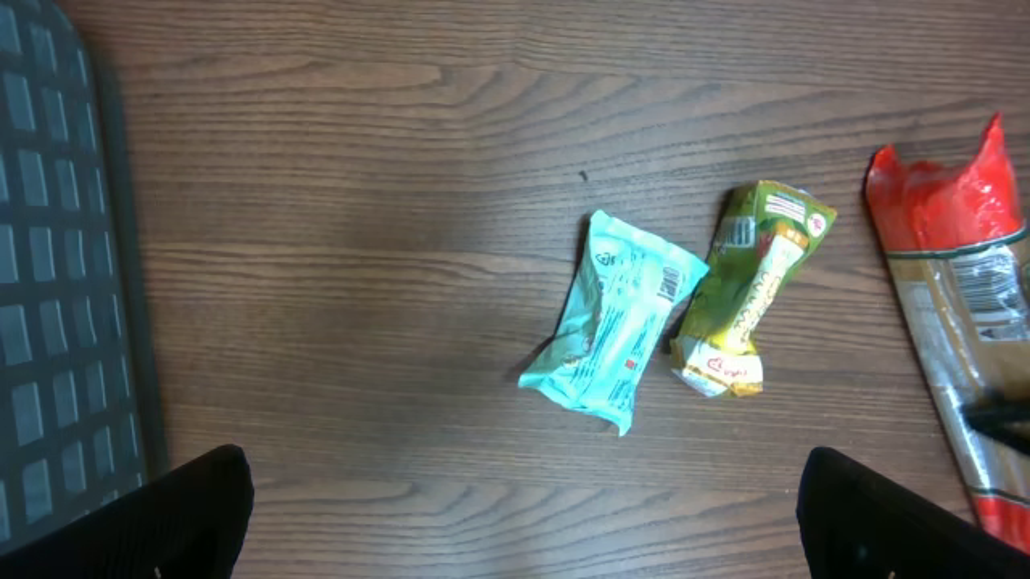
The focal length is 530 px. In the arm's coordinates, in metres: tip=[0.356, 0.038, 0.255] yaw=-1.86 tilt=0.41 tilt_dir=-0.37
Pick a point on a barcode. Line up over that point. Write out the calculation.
Barcode: pixel (985, 271)
Going straight down, the gripper lands at: (502, 320)
Error right in the picture ≈ 0.290 m
Error up in the picture ≈ 0.037 m
Picture right, in the arm's axes = (cos(yaw), sin(yaw)) = (cos(-1.86), sin(-1.86)) = (-0.285, -0.958)
Picture up, in the arm's axes = (-sin(yaw), cos(yaw)) = (0.958, -0.285)
Move = error right × picture right + error up × picture up = 0.290 × (-0.285, -0.958) + 0.037 × (0.958, -0.285) = (-0.047, -0.288) m
Target = tip + move = (0.356, 0.038) + (-0.047, -0.288) = (0.309, -0.250) m
Length of the move = √((-0.047)² + (-0.288)²) = 0.292 m
Lined up to begin with (within 0.02 m)? 0.292 ≥ 0.02, so no
